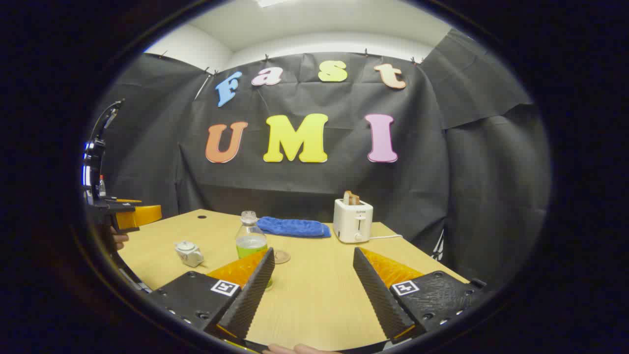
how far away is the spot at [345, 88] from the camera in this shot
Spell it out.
eighty-one centimetres
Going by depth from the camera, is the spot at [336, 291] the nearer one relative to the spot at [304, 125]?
yes
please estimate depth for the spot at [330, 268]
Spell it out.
thirty-nine centimetres
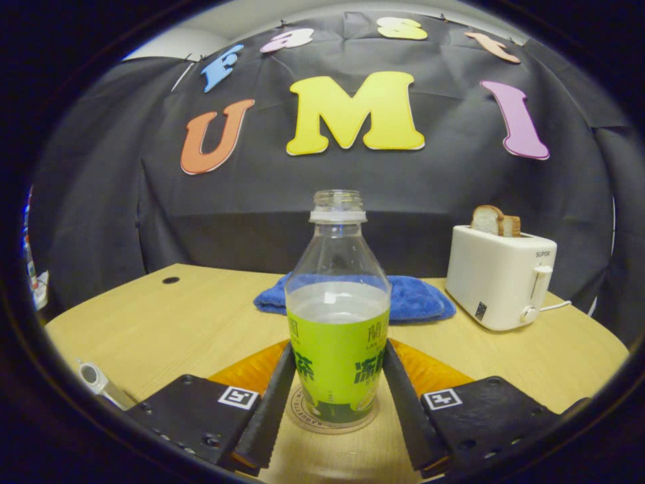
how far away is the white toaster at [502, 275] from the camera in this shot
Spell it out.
twenty-two centimetres
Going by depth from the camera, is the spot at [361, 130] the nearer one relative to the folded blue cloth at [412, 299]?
no
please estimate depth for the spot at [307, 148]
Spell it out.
fifty centimetres
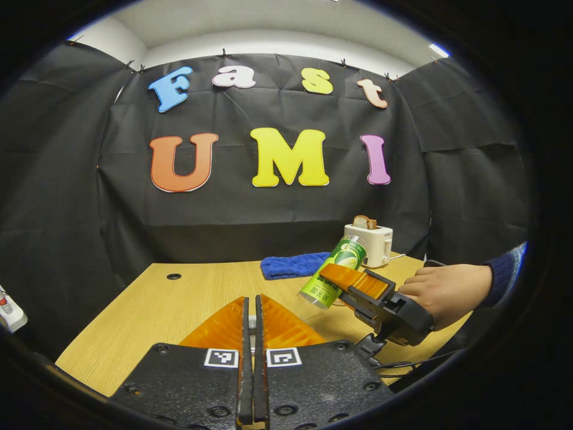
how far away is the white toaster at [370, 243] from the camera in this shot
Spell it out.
sixty-one centimetres
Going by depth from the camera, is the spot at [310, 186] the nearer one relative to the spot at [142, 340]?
no
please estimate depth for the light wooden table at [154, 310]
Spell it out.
thirty centimetres
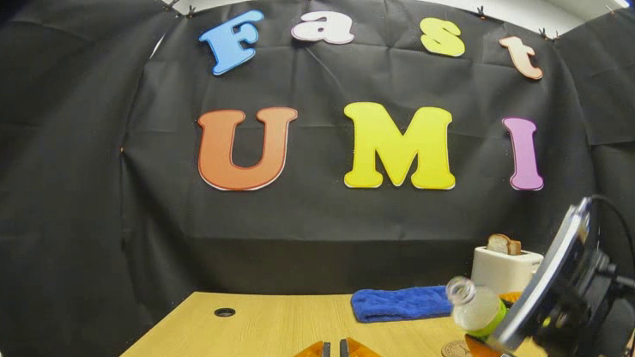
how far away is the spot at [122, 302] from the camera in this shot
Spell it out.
fifty-six centimetres
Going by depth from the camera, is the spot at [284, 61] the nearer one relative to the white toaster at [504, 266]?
no
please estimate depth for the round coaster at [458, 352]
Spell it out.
thirty-three centimetres
